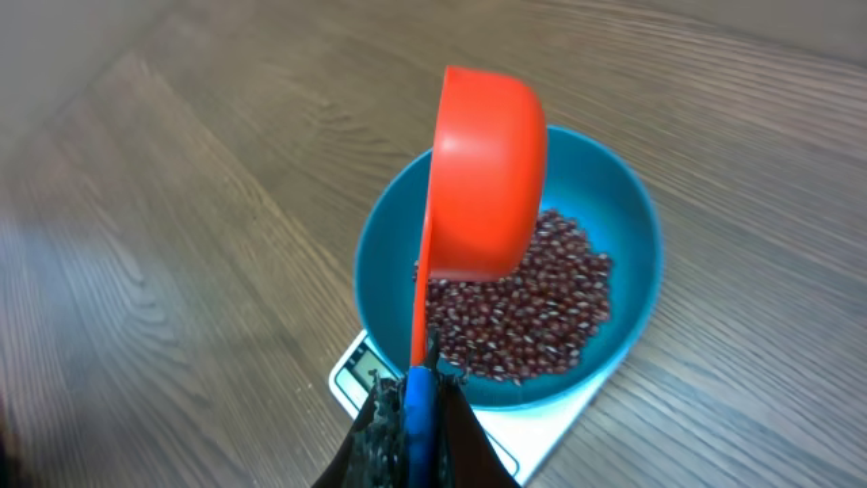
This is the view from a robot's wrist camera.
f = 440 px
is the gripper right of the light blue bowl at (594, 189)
no
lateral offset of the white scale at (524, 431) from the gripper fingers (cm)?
Maybe 5.8 centimeters right.
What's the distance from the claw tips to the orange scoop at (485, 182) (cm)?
6.3 centimeters, roughly.
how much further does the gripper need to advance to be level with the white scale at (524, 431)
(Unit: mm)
It's 126 millimeters.
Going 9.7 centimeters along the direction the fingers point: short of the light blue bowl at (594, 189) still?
yes
